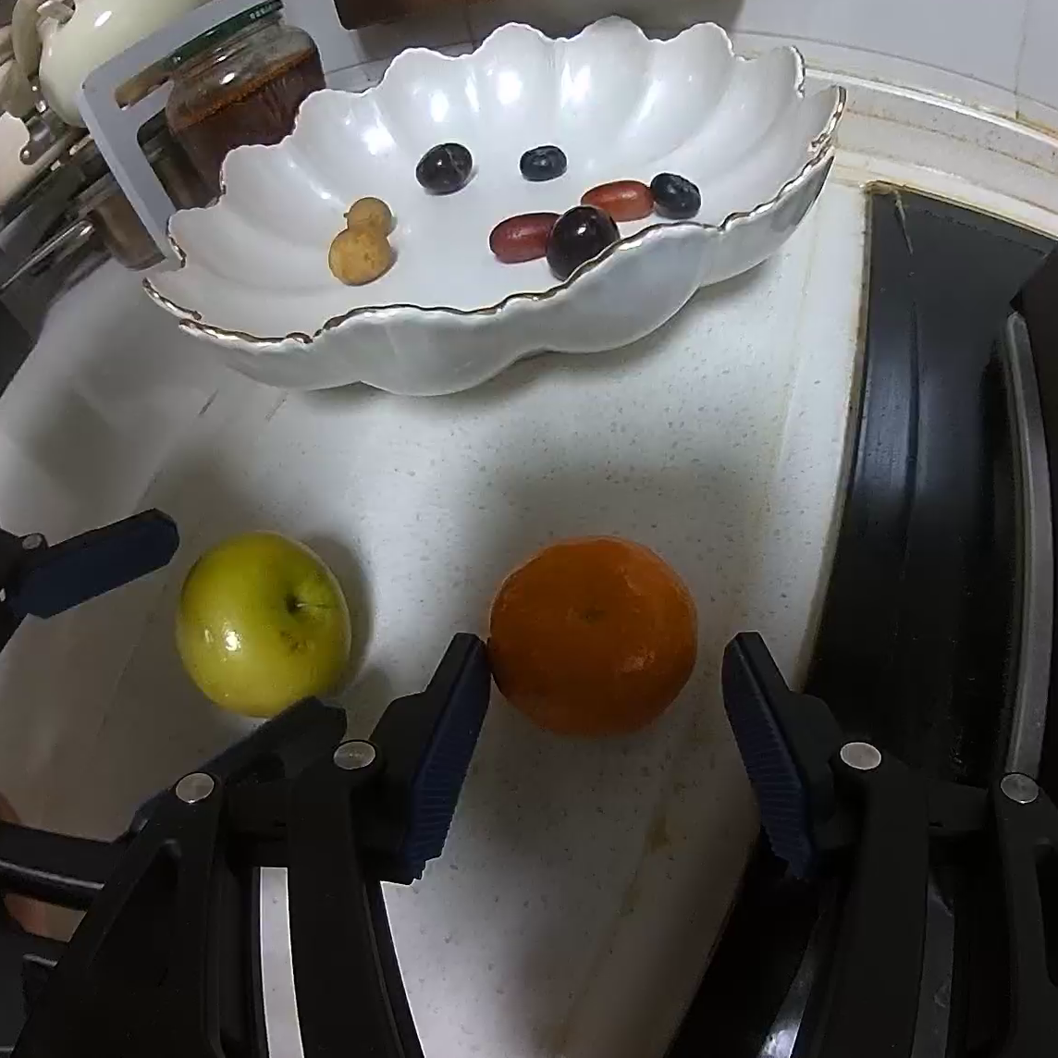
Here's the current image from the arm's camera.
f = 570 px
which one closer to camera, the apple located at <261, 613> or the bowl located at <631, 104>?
The apple is the nearer one.

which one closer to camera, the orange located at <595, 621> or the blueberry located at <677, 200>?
The orange is the nearer one.

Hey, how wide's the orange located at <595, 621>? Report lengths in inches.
Looks like 1.7in.

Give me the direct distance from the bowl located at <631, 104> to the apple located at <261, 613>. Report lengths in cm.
I'd say 29.4cm.

